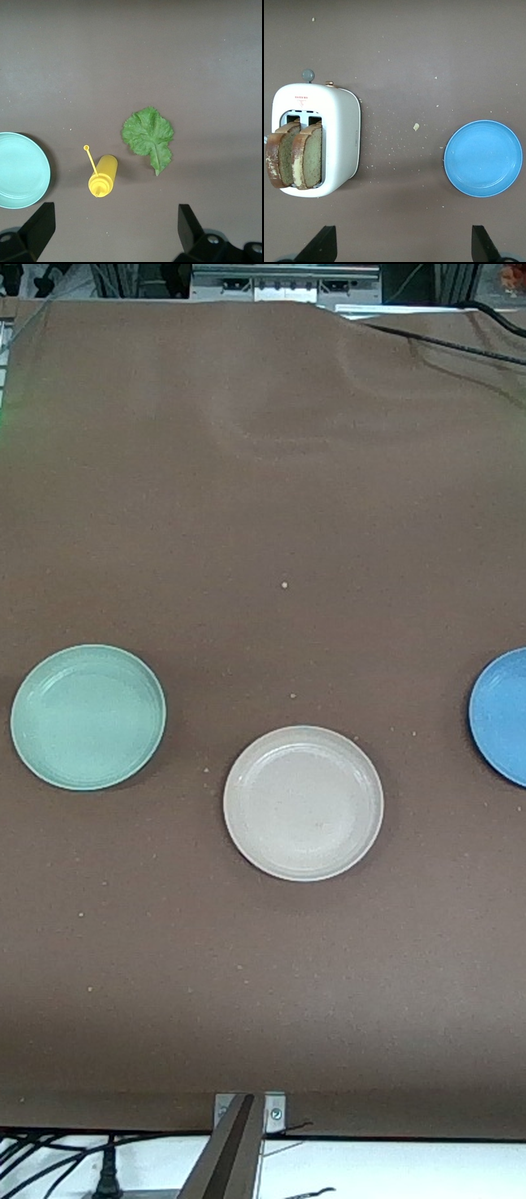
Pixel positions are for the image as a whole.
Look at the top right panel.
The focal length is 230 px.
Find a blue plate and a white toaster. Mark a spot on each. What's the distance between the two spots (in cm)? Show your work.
Blue plate: pixel (483, 158), depth ≈ 59.5 cm
White toaster: pixel (341, 135), depth ≈ 45.0 cm
Difference in the image plane ≈ 32.4 cm
Depth difference = 59.5 − 45.0 = 14.5 cm
Distance = √(difference in the image plane² + depth difference²) = √(32.4² + 14.5²) = 35.5 cm
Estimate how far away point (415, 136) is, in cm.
59.1
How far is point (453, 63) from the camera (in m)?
0.566
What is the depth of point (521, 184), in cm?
60.7
